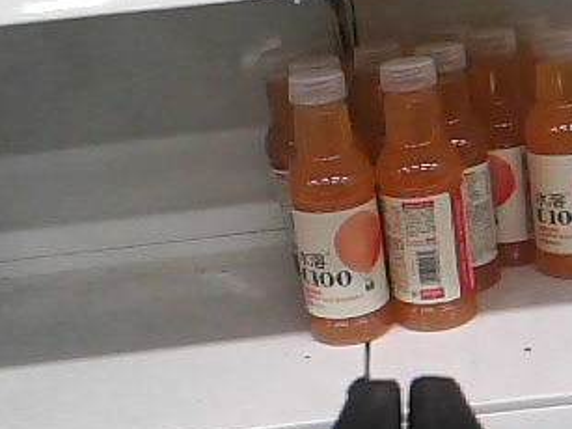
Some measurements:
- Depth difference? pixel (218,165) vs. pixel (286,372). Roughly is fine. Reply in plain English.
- The difference in camera distance, pixel (218,165) minus pixel (286,372), is 0.24 metres.
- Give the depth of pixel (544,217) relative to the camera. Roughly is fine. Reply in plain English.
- Pixel (544,217) is at a depth of 0.71 metres.
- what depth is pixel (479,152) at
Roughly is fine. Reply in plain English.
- From the viewpoint of this photo, pixel (479,152) is 0.69 metres away.
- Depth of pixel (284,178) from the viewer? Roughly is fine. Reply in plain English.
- Looking through the camera, pixel (284,178) is about 0.76 metres away.
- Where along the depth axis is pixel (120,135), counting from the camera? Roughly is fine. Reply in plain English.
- Pixel (120,135) appears at a camera distance of 0.89 metres.
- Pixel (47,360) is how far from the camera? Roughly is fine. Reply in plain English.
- Pixel (47,360) appears at a camera distance of 0.73 metres.
